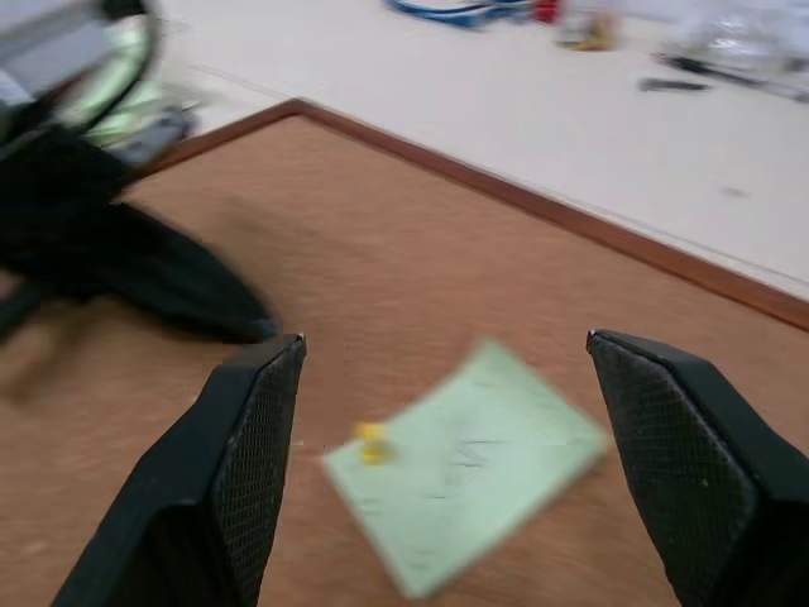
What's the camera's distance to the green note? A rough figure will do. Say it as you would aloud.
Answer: sixteen centimetres
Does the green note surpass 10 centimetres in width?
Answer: nope
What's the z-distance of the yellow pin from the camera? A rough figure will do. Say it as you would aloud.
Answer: sixteen centimetres
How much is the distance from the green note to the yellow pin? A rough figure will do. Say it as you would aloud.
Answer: three centimetres
